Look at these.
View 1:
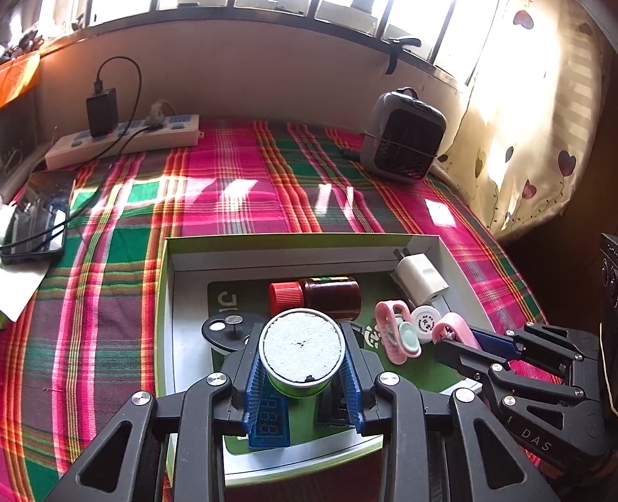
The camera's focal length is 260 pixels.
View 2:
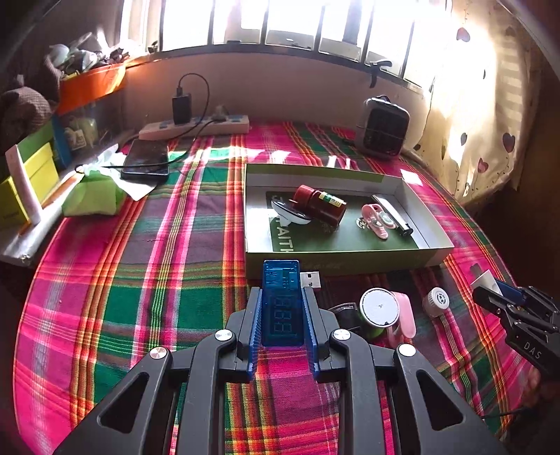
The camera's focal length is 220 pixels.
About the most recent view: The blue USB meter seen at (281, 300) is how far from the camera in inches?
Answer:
4 in.
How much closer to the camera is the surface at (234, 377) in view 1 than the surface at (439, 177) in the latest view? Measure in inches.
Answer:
18 in.
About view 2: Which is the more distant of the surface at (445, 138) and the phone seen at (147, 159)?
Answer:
The surface at (445, 138).
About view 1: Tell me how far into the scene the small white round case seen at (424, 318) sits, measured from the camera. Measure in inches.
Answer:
7 in.
